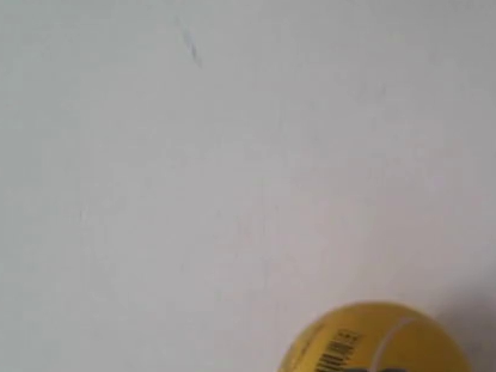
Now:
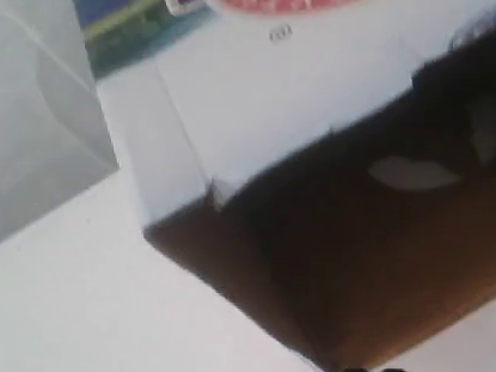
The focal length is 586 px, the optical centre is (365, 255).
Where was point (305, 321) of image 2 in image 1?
out of view
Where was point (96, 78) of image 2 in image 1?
out of view
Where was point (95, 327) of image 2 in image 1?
out of view
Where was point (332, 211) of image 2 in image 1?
out of view
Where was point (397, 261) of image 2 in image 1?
out of view
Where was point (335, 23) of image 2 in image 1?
out of view
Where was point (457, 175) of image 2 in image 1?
out of view
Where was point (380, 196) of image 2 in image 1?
out of view
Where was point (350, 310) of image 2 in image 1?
out of view
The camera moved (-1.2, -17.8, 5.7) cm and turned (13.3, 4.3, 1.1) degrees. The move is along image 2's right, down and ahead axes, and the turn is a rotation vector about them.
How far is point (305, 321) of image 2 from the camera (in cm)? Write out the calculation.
In image 1: out of view, so can't triangulate
Depth by eye ≈ 29.2 cm
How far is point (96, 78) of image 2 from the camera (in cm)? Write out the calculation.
In image 1: out of view, so can't triangulate
Depth by eye ≈ 23.2 cm
